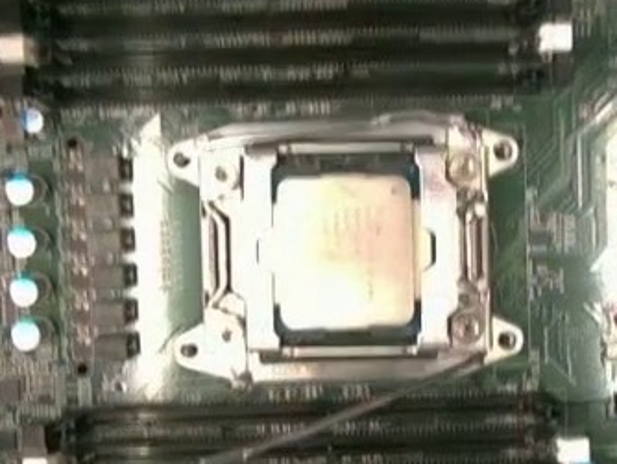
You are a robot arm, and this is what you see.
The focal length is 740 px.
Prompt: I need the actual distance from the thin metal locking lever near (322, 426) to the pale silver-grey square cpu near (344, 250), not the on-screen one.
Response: Around 53 millimeters.

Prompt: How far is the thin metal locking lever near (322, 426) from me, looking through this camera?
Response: Around 216 millimeters.

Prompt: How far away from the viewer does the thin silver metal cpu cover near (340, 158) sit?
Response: Around 212 millimeters.

